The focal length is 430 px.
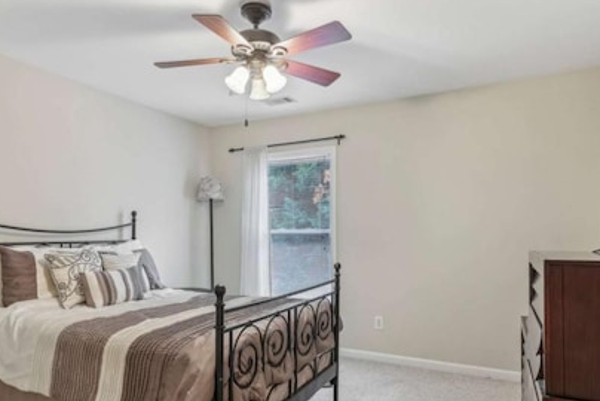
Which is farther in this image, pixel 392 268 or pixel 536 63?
pixel 392 268

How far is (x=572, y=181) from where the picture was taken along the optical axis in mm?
3462

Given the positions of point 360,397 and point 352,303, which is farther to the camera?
point 352,303

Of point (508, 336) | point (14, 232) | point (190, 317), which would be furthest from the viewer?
point (508, 336)

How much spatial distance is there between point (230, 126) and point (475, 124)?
2558 millimetres

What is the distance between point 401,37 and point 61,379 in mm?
2797

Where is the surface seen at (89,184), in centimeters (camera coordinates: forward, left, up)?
(358, 178, 13)

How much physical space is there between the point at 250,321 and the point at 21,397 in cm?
143

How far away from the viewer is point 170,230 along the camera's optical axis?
14.6ft

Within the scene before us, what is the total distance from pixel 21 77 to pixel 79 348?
214 centimetres

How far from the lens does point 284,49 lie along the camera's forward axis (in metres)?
2.26

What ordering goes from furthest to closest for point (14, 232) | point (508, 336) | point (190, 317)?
point (508, 336) > point (14, 232) > point (190, 317)

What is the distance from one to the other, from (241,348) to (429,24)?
7.07 feet

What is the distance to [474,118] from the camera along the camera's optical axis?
383 centimetres

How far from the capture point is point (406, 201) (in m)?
4.05

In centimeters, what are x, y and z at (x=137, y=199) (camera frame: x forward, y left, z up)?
(406, 156, 0)

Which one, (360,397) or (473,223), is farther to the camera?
(473,223)

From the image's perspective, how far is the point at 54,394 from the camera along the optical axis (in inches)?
81.6

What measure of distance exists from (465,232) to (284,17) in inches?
92.7

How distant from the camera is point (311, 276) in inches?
178

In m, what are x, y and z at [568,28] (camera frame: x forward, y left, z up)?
(2.81, -1.61, 1.02)

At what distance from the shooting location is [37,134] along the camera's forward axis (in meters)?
3.19

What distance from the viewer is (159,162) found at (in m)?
4.35
